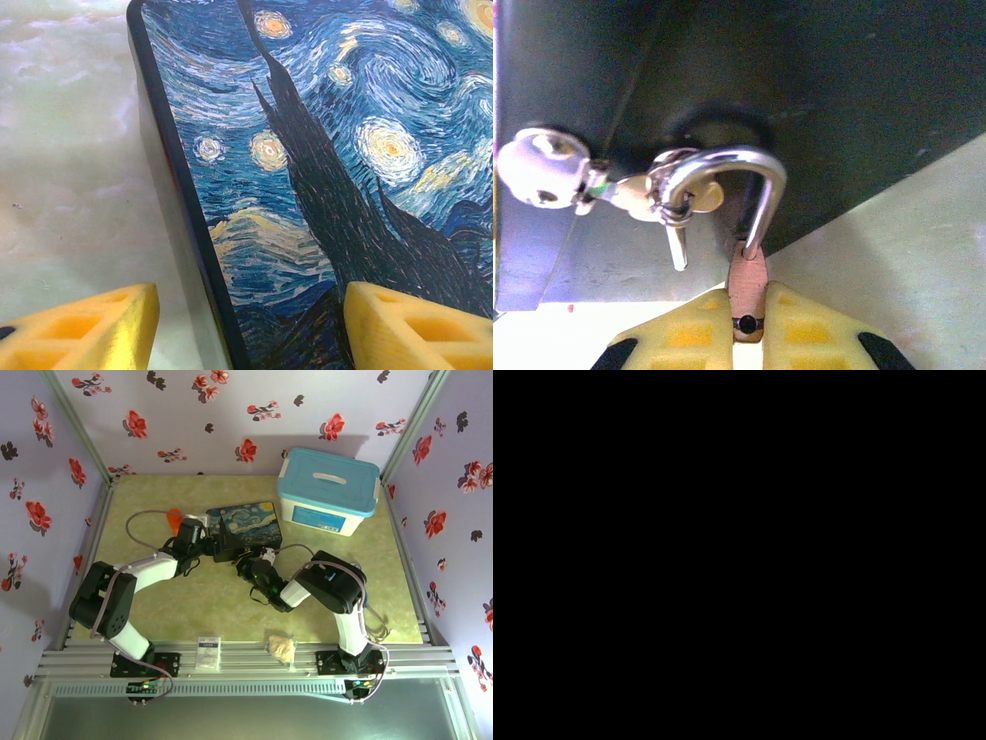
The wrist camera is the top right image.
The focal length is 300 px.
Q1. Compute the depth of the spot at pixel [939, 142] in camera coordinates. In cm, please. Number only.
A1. 7.0

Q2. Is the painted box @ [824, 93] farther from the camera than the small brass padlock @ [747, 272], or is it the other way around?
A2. small brass padlock

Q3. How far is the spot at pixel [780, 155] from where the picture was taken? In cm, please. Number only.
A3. 6.9

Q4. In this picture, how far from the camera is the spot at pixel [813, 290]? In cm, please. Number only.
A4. 9.7

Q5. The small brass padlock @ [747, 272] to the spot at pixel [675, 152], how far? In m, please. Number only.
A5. 0.048

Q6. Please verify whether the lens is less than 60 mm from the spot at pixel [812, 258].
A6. No.

